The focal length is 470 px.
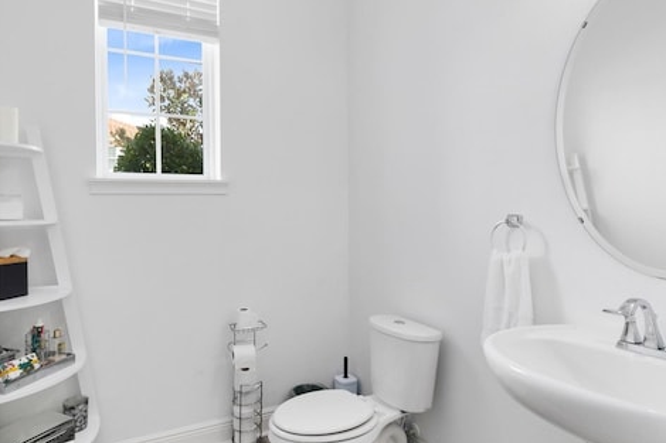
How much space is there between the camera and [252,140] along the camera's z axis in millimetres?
2314

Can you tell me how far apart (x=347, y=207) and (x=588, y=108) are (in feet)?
4.49

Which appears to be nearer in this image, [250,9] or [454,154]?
[454,154]

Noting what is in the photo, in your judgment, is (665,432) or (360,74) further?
(360,74)

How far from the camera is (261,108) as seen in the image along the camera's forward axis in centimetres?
233

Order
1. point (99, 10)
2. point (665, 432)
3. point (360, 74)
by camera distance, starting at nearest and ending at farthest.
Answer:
1. point (665, 432)
2. point (99, 10)
3. point (360, 74)

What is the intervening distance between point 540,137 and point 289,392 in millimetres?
1705

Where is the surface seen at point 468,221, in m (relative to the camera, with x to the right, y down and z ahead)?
(0.52, 0.00, 1.86)

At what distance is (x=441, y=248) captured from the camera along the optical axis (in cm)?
199

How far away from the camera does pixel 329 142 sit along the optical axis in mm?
2544

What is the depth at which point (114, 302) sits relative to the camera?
2.01 metres

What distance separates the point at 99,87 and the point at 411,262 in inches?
63.8

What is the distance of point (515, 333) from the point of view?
1376 mm

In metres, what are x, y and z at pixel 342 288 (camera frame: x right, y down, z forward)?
(0.04, 0.37, 2.61)

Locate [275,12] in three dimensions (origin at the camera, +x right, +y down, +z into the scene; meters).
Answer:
(-0.30, -1.08, 2.36)

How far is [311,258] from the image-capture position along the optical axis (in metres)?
2.51

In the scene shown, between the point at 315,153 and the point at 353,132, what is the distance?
9.5 inches

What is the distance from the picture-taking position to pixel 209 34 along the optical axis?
7.19 feet

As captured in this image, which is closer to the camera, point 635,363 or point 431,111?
point 635,363

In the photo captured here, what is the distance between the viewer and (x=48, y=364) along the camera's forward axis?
1712 mm

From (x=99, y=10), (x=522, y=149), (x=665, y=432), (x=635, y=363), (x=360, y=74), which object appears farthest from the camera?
(x=360, y=74)

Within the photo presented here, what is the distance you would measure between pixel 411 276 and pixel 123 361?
134 cm

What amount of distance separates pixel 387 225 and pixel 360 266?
336 millimetres
